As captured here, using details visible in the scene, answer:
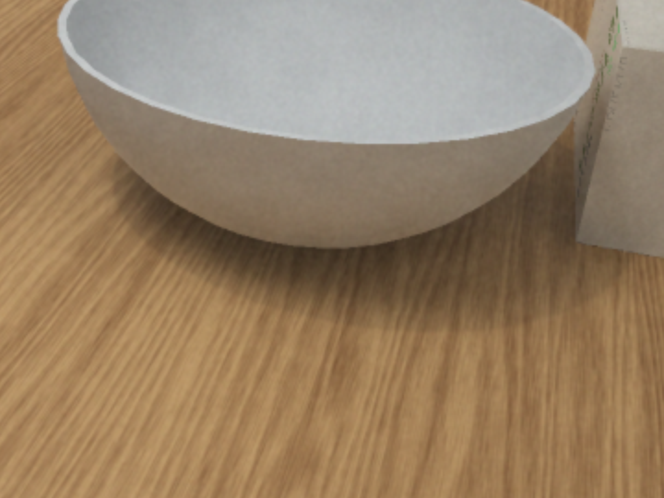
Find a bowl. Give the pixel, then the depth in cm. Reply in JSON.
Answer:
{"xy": [321, 80], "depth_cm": 48.8}

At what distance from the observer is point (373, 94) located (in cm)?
48.4

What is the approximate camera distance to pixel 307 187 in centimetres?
34.3

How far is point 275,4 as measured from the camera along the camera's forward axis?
1.599 ft

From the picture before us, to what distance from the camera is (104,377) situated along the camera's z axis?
330mm

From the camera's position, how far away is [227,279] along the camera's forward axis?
38.2 centimetres

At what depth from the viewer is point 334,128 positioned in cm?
47.8

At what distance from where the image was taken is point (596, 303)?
1.302 ft

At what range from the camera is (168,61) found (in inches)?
18.21
